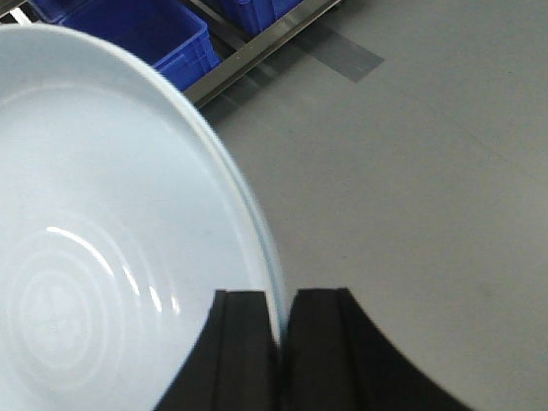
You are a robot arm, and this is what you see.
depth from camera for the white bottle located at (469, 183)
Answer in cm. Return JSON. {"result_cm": null}
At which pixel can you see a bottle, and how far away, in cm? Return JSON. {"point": null, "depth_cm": null}
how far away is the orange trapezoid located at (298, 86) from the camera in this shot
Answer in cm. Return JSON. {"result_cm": null}
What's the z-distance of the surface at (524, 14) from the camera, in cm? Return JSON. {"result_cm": 149.1}
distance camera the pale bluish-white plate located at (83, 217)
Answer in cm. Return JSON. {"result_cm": 16.3}
